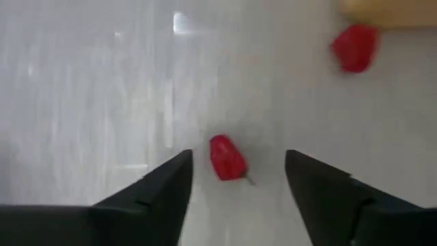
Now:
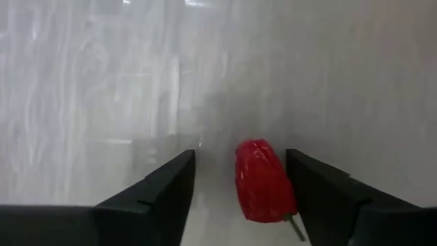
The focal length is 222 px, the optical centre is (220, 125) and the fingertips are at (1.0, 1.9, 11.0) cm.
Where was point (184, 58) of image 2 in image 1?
[175, 82]
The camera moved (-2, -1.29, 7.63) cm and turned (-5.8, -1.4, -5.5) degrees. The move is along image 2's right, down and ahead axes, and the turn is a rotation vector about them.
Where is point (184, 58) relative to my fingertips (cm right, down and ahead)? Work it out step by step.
Same point in image 1: (175, 82)
Lens distortion: small
Corrected for the turn = (175, 82) rotated by (5.8, 1.4, 5.5) degrees = (185, 54)
Parallax in y = 54 - 58 = -4 px, too small to triangulate
Depth by eye ≈ 10.5 cm
Right of the camera = (x - centre x) · depth / focal length = (184 - 220) · 10.5 / 222 = -1.7 cm
Down from the camera = (y - centre y) · depth / focal length = (58 - 125) · 10.5 / 222 = -3.2 cm
Offset = (right, down, depth) - fingertips = (-1.7, -3.2, 10.5) - (1.0, 1.9, 11.0) = (-2.7, -5.1, -0.5) cm
Between the fingers? no
